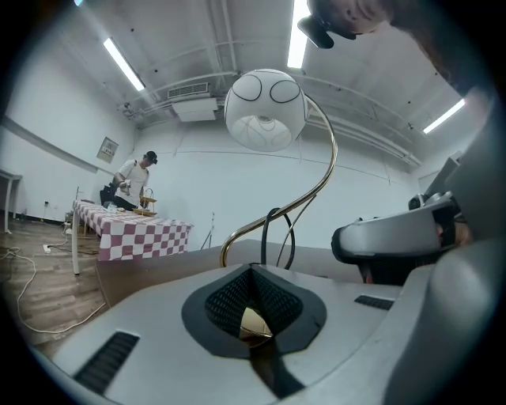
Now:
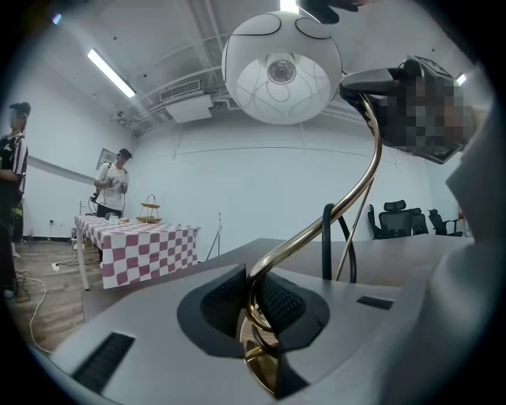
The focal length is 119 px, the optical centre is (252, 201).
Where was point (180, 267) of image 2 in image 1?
[171, 260]
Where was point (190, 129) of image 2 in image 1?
[194, 129]
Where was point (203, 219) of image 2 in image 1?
[196, 217]
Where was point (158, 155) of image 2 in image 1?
[159, 150]
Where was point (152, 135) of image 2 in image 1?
[156, 130]
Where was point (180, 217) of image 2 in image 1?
[174, 214]
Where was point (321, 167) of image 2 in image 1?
[315, 178]
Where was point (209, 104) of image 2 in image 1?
[214, 106]
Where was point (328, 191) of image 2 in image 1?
[320, 202]
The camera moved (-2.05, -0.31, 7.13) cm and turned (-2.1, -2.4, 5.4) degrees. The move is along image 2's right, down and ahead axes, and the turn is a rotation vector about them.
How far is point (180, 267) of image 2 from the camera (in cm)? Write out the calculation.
In image 1: (171, 260)
Lens distortion: too large to triangulate
Estimated depth ≈ 88.1 cm
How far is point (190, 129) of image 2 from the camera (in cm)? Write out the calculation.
In image 1: (194, 129)
Lens distortion: too large to triangulate
Estimated depth ≈ 223.1 cm
